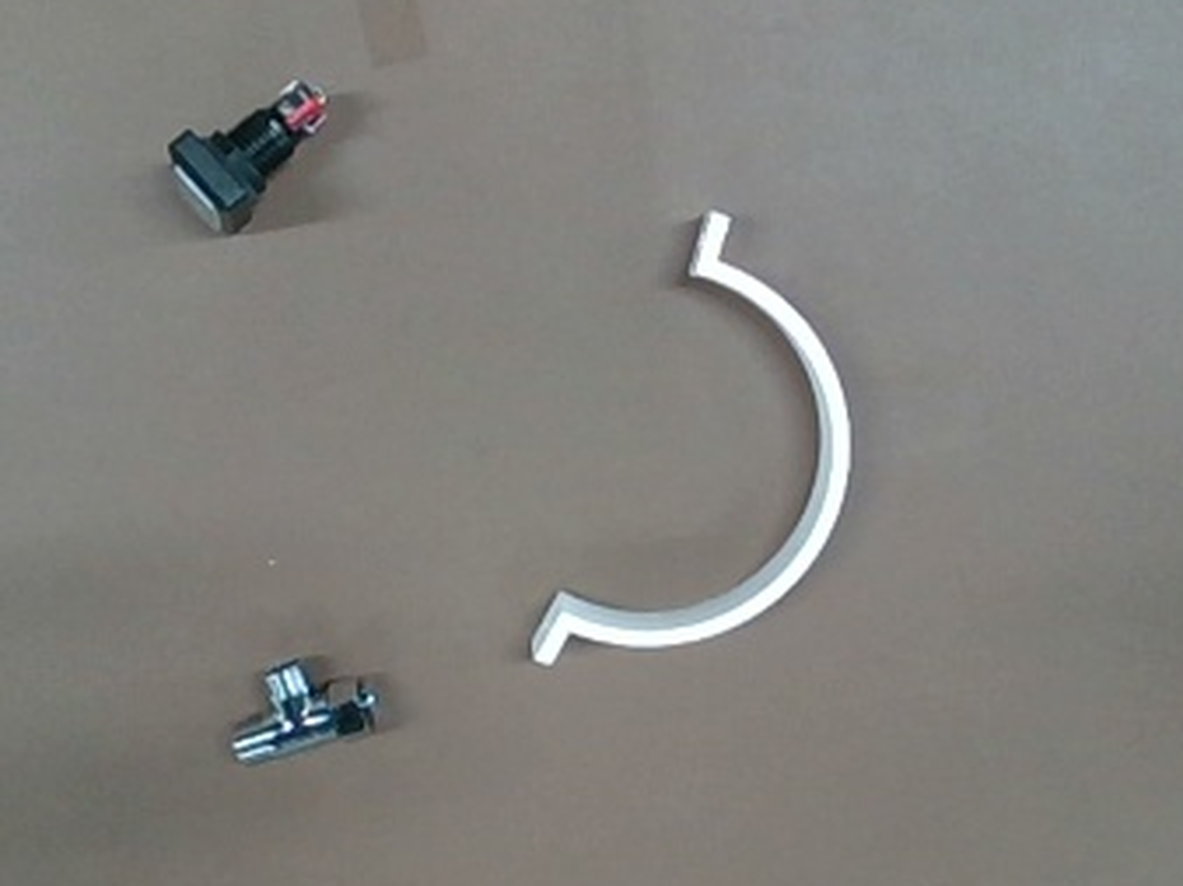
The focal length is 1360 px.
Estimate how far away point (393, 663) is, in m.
0.567
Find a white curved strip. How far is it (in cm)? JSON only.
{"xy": [579, 618], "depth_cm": 55.4}
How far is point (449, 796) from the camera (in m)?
0.575
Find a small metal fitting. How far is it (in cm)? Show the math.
Position in the image: (313, 712)
Opposite edges: (242, 721), (369, 684)
Apparent size = √((369 - 242)² + (721 - 684)²) = 132 px
True size ≈ 5.7 cm
Distance from the camera = focal length × true size / apparent size = 1360 × 5.7 / 132 = 58.7 cm
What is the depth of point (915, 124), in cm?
53.7
